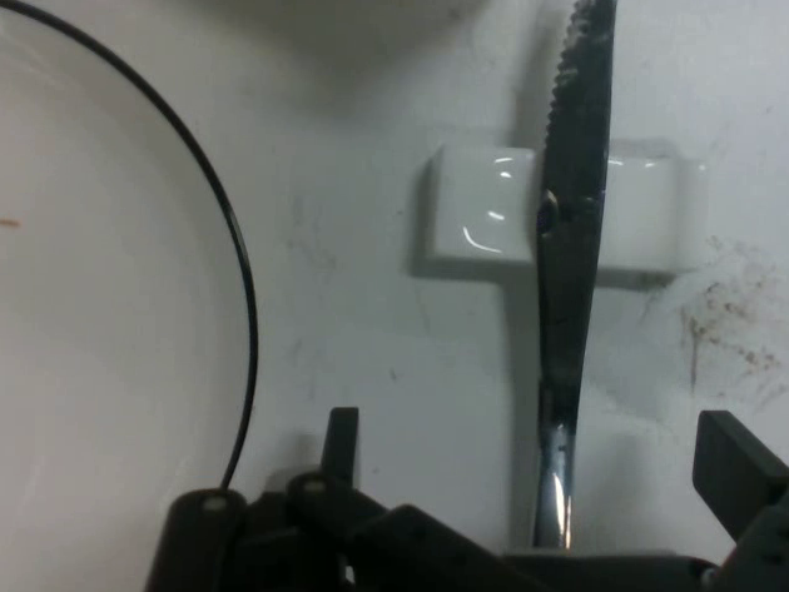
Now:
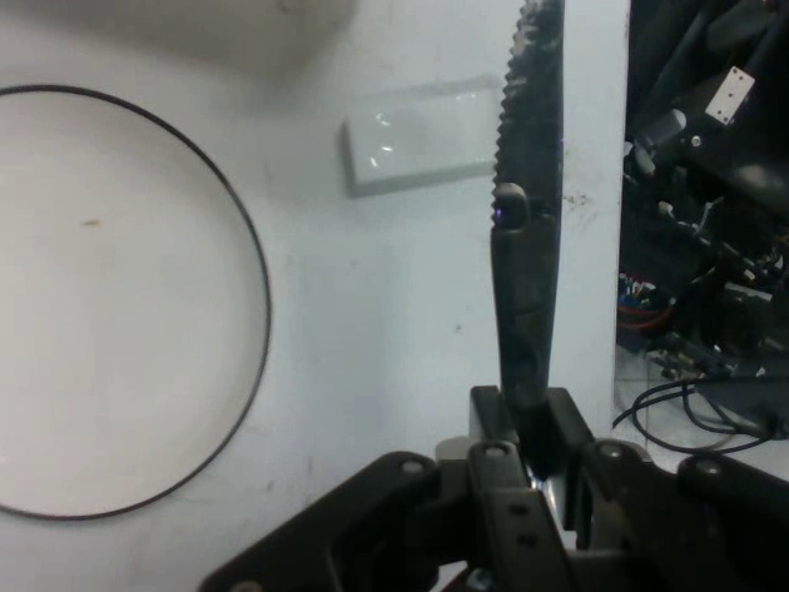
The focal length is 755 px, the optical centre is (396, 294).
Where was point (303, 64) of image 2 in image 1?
[392, 59]
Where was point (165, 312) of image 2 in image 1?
[85, 386]
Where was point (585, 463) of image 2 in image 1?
on the gripper
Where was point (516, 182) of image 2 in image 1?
moved
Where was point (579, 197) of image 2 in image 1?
[763, 356]
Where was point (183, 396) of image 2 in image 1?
[78, 524]
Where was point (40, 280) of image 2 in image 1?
out of view
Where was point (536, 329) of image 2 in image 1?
moved
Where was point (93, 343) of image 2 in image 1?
out of view
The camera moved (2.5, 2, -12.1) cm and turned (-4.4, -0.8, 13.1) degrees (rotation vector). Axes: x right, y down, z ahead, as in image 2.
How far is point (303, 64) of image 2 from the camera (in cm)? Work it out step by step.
In image 1: (392, 59)
Lens distortion: small
Without the rotation = (392, 59) rotated by (4.4, 0.8, -13.1) degrees = (341, 0)
Disparity in y = 0 - 64 = -64 px
Pixels from centre = 0 - 294 = -294 px
Depth = (focal length × move down - pixels from centre × move ahead) / disparity = (755 × 2 - (-294) × (-12.1)) / (-64) = (1510 - 3557.4) / (-64) = -2047.4 / (-64) = 32.0 cm
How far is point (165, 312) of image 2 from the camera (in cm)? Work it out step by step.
In image 1: (85, 386)
Lens distortion: small
Without the rotation = (85, 386) rotated by (4.4, 0.8, -13.1) degrees = (122, 393)
Disparity in y = 393 - 312 = 81 px
Pixels from centre = 393 - 294 = 99 px
Depth = (focal length × move down - pixels from centre × move ahead) / disparity = (755 × 2 - 99 × (-12.1)) / 81 = (1510 - (-1197.9)) / 81 = 2707.9 / 81 = 33.4 cm
